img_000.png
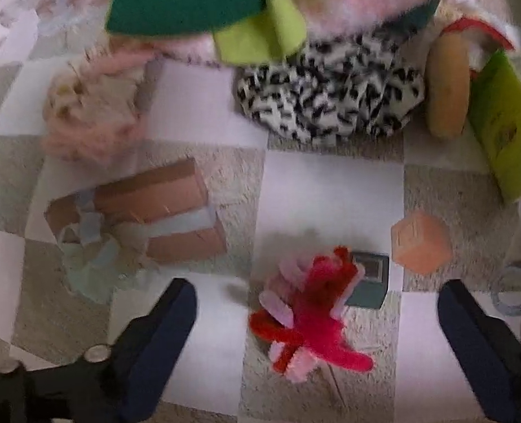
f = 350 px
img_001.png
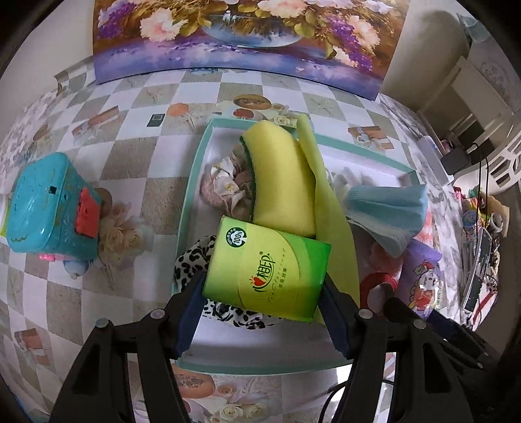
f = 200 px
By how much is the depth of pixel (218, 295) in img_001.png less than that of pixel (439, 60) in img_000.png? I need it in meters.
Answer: 0.031
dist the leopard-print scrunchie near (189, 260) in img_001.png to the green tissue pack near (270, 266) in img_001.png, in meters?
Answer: 0.061
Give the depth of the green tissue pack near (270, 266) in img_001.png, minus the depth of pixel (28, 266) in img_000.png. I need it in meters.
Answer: -0.059
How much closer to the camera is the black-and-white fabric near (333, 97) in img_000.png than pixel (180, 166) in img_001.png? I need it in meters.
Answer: 0.051
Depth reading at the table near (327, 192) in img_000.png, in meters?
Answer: 0.152
